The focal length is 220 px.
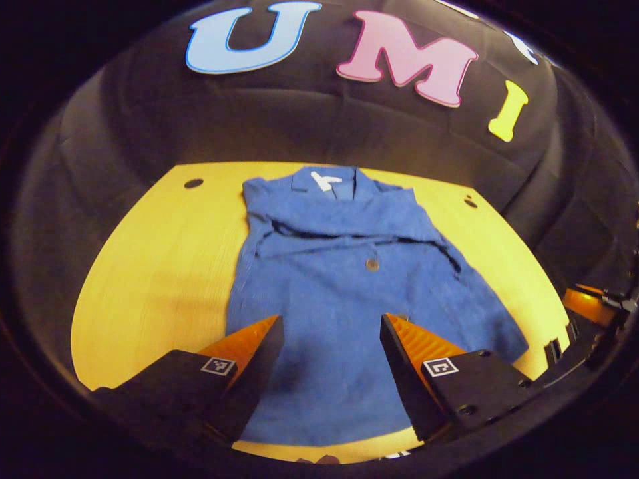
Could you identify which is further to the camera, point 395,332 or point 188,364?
point 395,332

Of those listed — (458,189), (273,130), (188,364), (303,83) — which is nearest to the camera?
(188,364)

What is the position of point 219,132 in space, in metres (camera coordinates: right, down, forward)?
(-0.271, -0.324, 0.458)

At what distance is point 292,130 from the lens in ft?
1.560

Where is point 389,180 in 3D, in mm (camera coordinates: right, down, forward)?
(202, -196, 573)

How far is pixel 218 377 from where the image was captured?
0.061m

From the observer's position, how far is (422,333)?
0.346 feet

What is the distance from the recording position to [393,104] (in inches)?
16.09

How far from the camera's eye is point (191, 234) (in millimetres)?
345

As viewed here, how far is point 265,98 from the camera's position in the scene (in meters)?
0.395

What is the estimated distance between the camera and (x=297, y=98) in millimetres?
402

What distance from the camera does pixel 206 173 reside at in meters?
0.498

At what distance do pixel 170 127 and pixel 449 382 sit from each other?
0.728m

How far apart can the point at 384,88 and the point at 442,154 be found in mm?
292

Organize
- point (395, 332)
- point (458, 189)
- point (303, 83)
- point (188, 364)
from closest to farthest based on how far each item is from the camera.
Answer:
point (188, 364) < point (395, 332) < point (303, 83) < point (458, 189)

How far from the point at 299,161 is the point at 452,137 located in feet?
1.514

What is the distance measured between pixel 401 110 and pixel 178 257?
615mm

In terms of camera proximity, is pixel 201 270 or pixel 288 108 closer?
pixel 201 270

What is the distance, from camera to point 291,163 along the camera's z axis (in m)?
0.565

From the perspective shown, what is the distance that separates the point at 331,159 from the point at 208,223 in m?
0.383

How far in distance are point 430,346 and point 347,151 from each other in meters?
0.565

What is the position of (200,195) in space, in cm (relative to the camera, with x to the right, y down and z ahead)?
(-27.7, -11.6, 43.2)

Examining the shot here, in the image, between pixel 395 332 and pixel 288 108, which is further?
pixel 288 108
